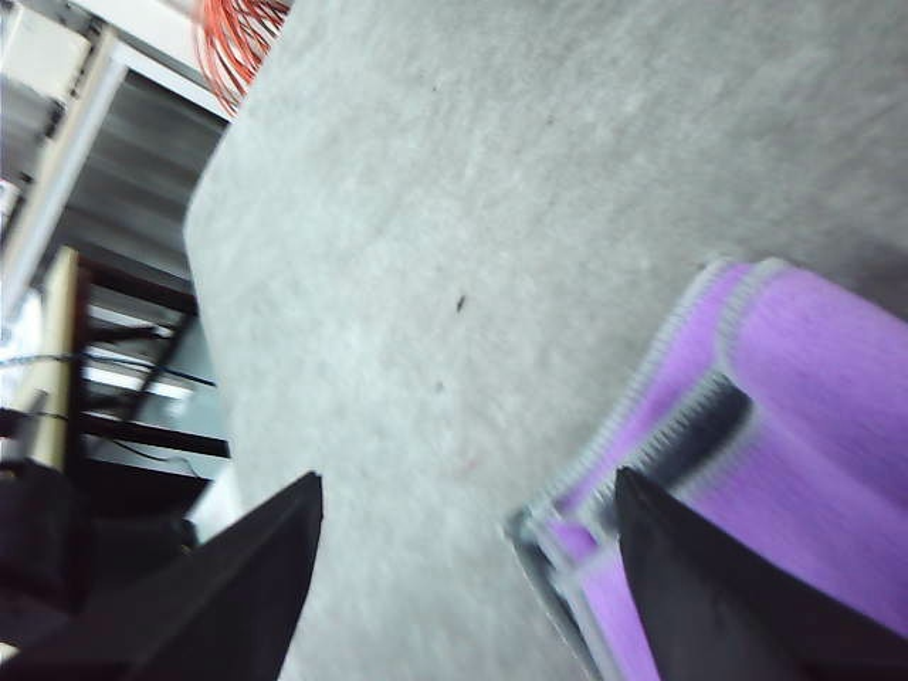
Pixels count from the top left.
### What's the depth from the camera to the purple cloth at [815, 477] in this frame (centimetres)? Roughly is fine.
14

